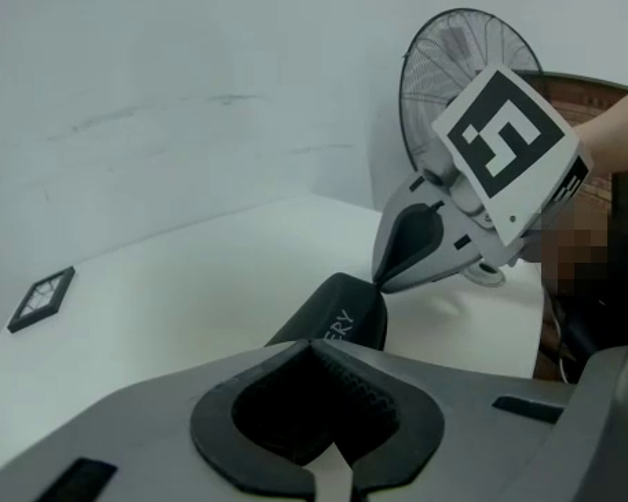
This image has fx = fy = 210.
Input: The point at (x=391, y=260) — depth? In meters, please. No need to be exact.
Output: approximately 0.20m
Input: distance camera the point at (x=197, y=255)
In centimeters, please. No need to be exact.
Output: approximately 32cm
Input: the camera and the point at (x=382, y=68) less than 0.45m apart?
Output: nope
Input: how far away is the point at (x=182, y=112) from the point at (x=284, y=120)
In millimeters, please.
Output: approximately 257mm
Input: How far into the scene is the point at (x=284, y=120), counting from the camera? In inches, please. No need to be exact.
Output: approximately 19in
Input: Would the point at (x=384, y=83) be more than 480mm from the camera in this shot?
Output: yep
